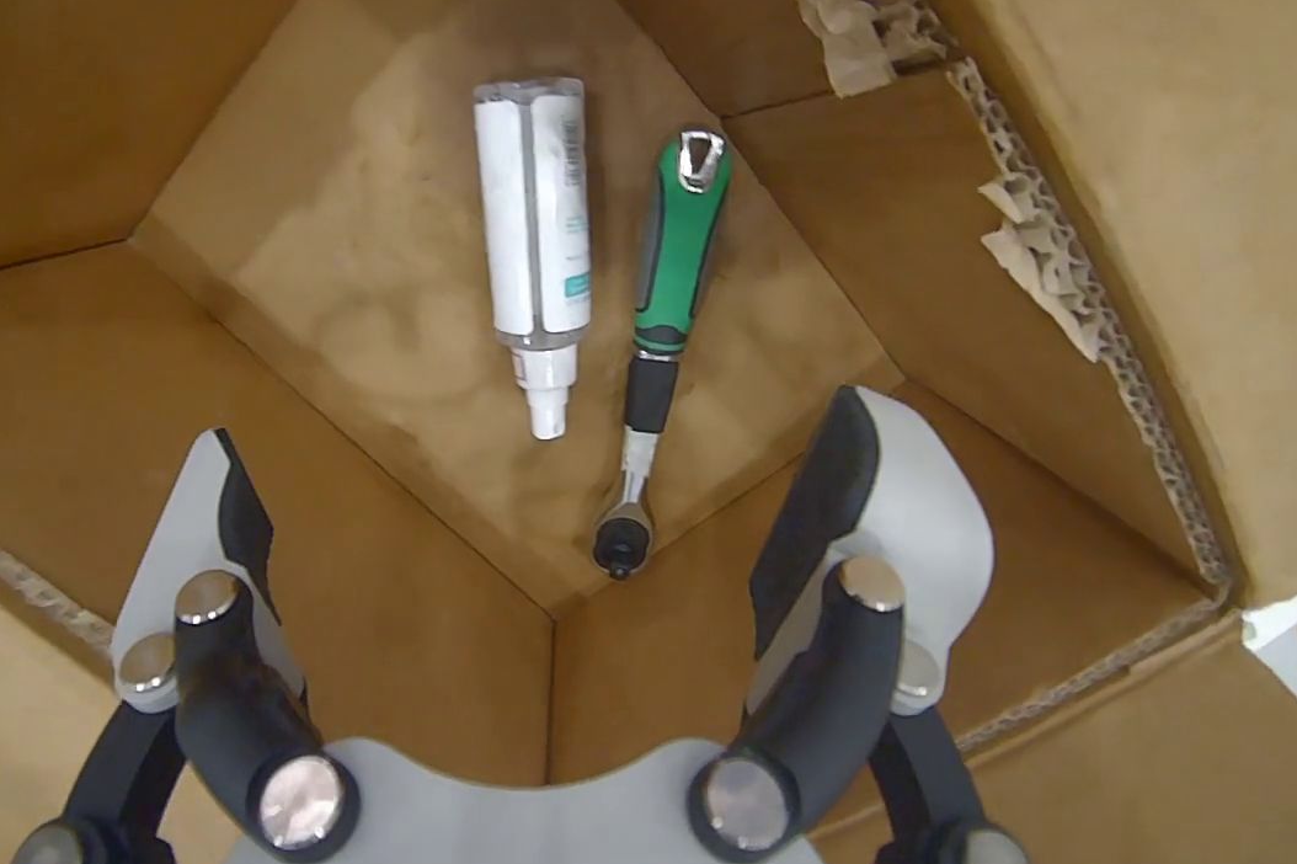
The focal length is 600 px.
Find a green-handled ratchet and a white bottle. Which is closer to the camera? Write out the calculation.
Green-handled ratchet: at (672, 264), depth ≈ 24.2 cm
White bottle: at (533, 212), depth ≈ 21.8 cm
Comparison: 21.8 < 24.2
Answer: white bottle
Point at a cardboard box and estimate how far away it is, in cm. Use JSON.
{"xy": [27, 362], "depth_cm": 18.6}
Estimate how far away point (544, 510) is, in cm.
30.8
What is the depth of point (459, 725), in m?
0.23
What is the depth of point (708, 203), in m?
0.23
